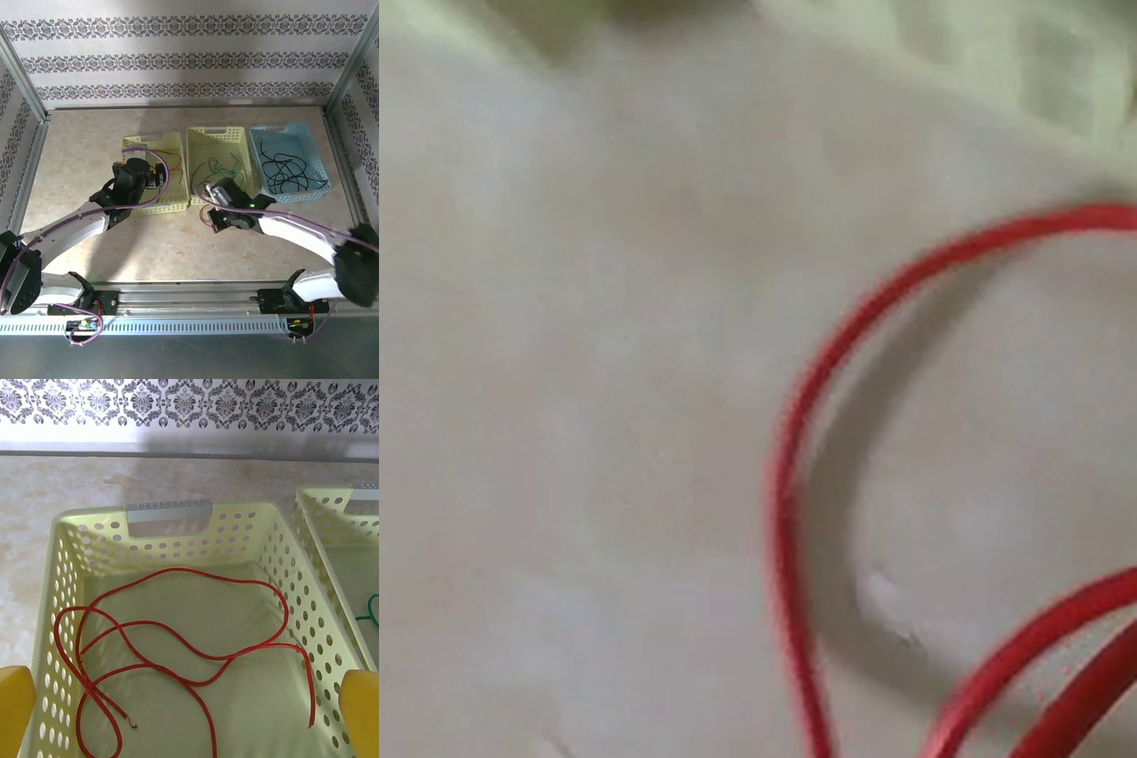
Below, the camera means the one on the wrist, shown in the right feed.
(1) What's the range from the camera to point [914, 432]?
Solution: 15.5 centimeters, roughly.
(2) What's the spatial distance between point [921, 169] and point [914, 432]?
Solution: Somewhere around 3.1 centimeters.
(3) need distance point [387, 419] to point [875, 241]
Solution: Approximately 6.4 centimeters.
(4) What's the spatial distance between point [804, 716] and point [467, 85]?
Solution: The distance is about 8.8 centimeters.
(5) Depth estimate for point [537, 582], please.
Solution: Maybe 16.2 centimeters.
(6) Guess how far point [467, 85] is from the lens.
Solution: About 17.3 centimeters.
(7) Estimate the distance between the camera and point [387, 419].
Solution: 16.9 centimeters.
